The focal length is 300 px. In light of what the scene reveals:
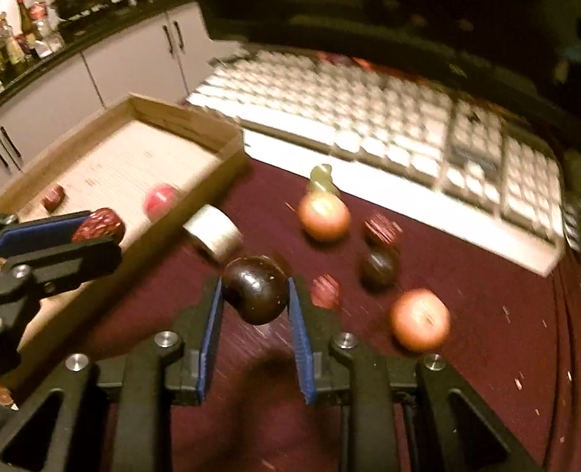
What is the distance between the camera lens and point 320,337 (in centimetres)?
8.7

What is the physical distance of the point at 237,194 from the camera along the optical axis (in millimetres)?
251

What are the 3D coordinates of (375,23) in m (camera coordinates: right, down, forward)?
(0.103, -0.229, 0.258)

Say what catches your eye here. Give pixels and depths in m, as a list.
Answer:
- counter (74,33): 0.680 m

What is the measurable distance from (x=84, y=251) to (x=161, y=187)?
121 millimetres

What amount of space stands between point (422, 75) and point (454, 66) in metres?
0.04

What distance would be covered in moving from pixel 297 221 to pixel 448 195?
139 mm

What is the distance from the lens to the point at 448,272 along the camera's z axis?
20.2 centimetres

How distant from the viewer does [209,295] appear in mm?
103

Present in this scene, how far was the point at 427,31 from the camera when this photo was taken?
0.23 m

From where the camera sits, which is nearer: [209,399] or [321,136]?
[209,399]

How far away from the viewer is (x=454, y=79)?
264mm

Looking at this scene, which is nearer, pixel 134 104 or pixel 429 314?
pixel 429 314

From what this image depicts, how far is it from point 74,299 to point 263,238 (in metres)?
0.15

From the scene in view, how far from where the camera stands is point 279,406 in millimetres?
154

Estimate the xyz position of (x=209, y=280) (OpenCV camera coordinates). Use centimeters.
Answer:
(-3.1, 1.8, 11.3)

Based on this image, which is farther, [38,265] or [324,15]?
[324,15]

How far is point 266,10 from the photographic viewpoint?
29.9 cm
